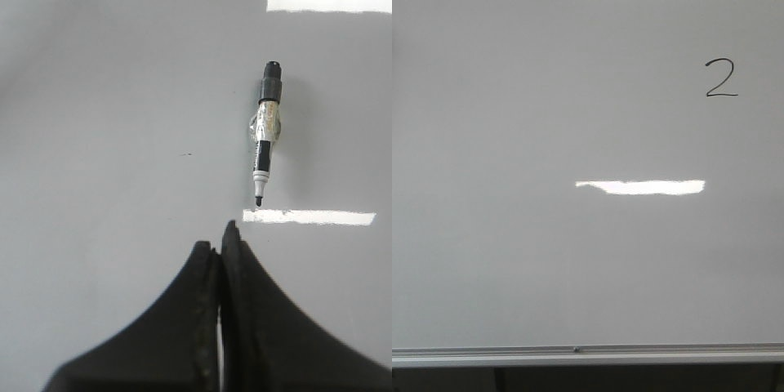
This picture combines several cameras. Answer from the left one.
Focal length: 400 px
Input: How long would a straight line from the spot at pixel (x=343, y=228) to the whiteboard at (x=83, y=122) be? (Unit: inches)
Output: about 10.4 in
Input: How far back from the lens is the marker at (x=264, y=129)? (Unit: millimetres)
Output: about 353 mm
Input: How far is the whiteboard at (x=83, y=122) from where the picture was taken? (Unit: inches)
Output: about 15.3 in
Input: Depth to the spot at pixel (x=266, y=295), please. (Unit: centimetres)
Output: about 8.9 cm
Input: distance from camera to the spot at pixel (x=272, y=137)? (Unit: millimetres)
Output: about 358 mm
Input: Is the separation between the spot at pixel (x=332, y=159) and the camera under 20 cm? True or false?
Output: false
